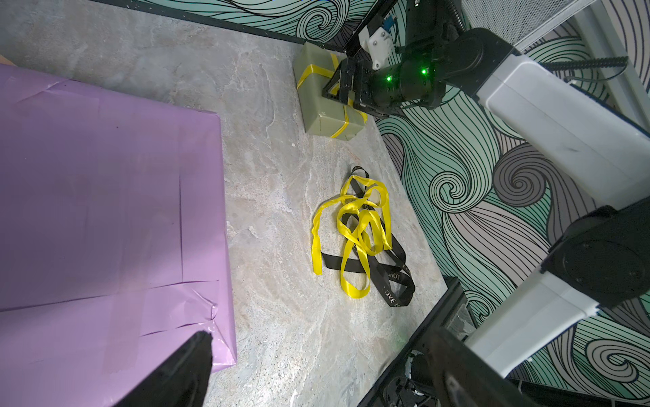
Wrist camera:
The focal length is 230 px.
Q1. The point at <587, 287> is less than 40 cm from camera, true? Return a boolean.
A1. true

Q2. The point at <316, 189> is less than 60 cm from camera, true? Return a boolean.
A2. true

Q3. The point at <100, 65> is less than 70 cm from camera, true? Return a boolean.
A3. true

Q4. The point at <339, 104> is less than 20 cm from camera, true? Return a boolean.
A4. false

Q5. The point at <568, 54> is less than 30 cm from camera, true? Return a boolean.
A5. false

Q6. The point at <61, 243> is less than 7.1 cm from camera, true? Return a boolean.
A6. false

